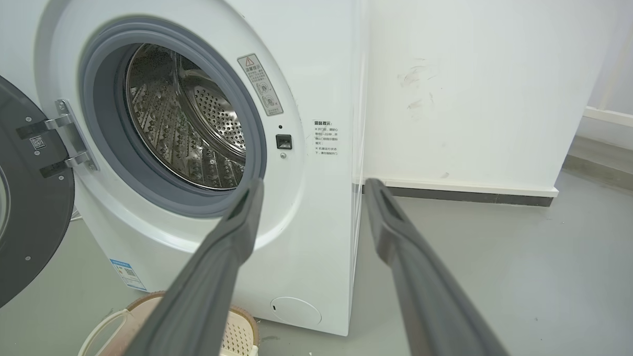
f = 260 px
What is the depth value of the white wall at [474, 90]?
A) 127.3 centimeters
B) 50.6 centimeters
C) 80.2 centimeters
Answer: C
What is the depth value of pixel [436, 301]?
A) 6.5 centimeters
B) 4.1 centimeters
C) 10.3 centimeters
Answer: A
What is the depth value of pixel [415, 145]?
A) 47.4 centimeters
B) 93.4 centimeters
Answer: B
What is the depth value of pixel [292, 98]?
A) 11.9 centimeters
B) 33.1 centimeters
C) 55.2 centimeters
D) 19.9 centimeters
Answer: B
